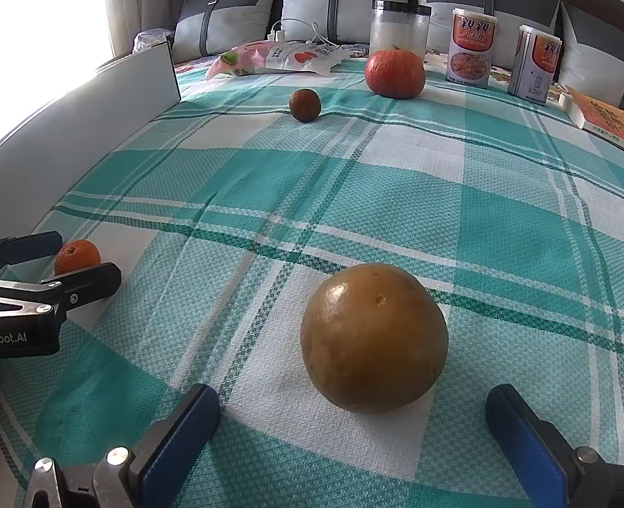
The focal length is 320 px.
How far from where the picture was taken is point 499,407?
0.08m

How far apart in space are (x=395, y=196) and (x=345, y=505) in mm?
159

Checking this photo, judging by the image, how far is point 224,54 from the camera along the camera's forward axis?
434 millimetres

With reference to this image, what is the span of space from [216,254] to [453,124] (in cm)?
24.1

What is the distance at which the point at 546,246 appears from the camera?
147 millimetres

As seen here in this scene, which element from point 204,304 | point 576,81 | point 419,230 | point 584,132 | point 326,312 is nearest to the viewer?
point 326,312

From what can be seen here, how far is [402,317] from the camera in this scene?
81mm

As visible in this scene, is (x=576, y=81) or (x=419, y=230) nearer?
(x=419, y=230)

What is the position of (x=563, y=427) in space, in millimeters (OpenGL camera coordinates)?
(97, -65, -79)

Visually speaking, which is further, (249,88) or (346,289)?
(249,88)

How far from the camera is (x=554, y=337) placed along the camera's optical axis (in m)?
0.11

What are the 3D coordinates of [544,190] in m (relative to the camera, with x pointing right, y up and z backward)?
(0.165, 0.053, -0.180)

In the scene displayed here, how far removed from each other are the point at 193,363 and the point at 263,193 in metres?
0.11

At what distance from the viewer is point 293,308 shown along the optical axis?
0.438ft

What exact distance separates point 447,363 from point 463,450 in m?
0.04

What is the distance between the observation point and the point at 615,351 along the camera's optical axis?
0.311ft

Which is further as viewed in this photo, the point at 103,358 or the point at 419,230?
the point at 419,230

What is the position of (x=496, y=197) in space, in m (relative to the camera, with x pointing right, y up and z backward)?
(0.118, 0.040, -0.179)

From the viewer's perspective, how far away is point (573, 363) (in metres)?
0.10

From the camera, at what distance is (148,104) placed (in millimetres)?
348

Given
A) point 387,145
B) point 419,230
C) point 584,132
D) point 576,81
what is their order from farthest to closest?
point 576,81, point 584,132, point 387,145, point 419,230

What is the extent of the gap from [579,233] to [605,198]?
85 millimetres

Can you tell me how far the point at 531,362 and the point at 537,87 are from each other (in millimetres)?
432
